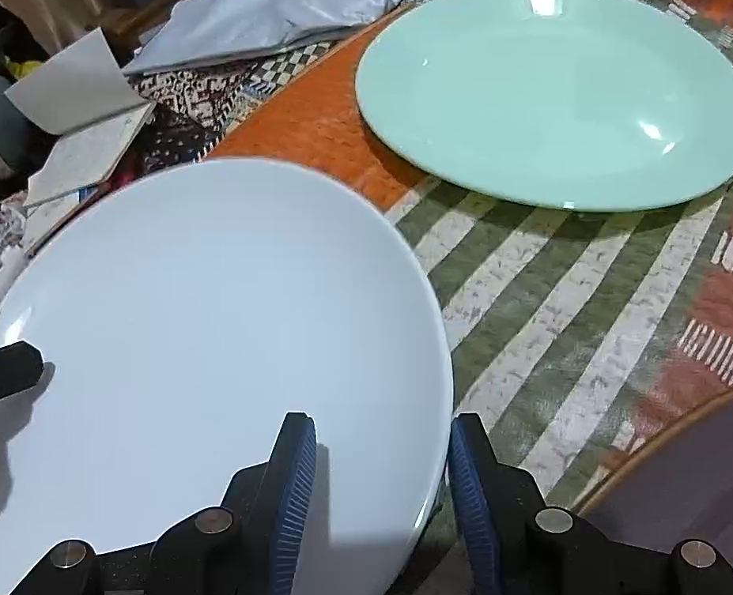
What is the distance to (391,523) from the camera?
0.360ft

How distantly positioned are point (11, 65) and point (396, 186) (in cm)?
118.1

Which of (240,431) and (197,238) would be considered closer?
(240,431)

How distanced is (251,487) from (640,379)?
0.336 feet

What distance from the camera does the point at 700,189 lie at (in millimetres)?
137

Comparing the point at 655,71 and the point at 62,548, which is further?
the point at 655,71

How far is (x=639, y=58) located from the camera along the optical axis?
0.20 metres

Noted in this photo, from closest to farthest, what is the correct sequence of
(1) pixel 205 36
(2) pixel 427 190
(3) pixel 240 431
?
(3) pixel 240 431 → (2) pixel 427 190 → (1) pixel 205 36

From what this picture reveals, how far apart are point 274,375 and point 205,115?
52.7 centimetres

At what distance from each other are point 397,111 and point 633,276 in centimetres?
11.6

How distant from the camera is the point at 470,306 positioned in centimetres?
14.7

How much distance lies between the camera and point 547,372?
5.07 inches

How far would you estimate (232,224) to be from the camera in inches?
7.03

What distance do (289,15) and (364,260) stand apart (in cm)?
50.3

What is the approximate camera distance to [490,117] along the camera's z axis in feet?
0.64

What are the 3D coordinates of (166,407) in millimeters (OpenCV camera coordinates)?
(-68, 37, 154)

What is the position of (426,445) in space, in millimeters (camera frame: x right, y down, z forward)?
(15, 37, 118)

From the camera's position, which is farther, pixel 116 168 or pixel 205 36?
pixel 205 36

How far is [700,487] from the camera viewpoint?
0.09m

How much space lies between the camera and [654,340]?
0.12 metres

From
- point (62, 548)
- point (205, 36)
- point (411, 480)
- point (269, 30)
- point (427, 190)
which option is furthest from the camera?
point (205, 36)

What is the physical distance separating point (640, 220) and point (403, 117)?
10.2cm

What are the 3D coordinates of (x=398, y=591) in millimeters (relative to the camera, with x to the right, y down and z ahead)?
(8, 75, 109)
